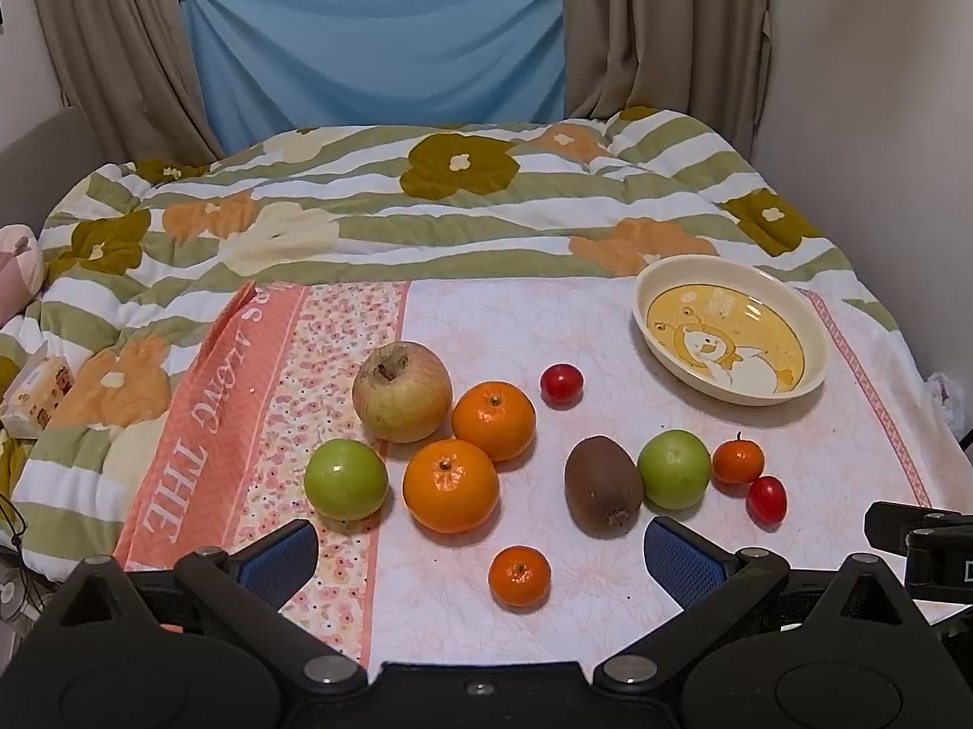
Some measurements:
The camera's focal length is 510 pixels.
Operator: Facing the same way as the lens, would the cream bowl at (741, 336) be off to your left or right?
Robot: right
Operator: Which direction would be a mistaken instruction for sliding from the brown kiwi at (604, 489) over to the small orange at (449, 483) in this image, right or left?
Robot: right
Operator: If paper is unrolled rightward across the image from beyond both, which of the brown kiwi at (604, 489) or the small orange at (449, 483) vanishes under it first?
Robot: the small orange
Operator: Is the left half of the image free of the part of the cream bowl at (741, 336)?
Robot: yes
